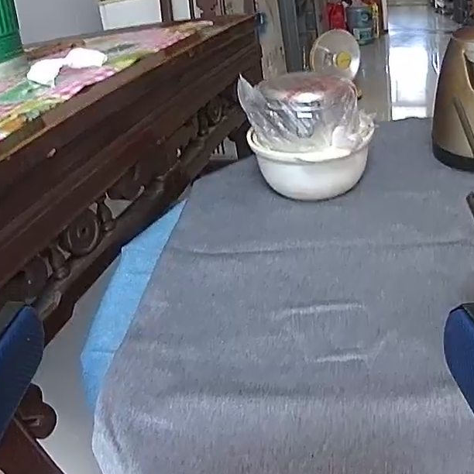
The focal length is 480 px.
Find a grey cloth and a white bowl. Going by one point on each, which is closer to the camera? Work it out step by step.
Grey cloth: pixel (303, 472), depth ≈ 30.6 cm
White bowl: pixel (303, 178), depth ≈ 64.2 cm
Comparison: 30.6 < 64.2
Answer: grey cloth
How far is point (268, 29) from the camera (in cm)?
256.5
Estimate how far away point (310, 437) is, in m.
0.333
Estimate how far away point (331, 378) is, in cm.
38.6
